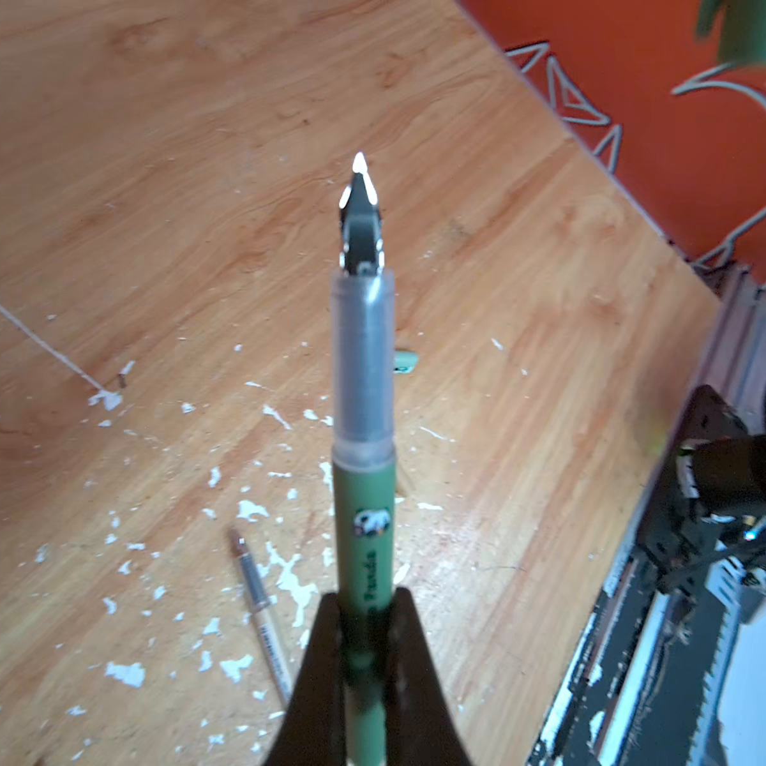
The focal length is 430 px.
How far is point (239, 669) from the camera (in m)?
0.244
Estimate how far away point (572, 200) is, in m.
0.473
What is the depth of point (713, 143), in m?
0.505
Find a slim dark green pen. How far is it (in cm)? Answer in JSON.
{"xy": [363, 283], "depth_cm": 7.2}
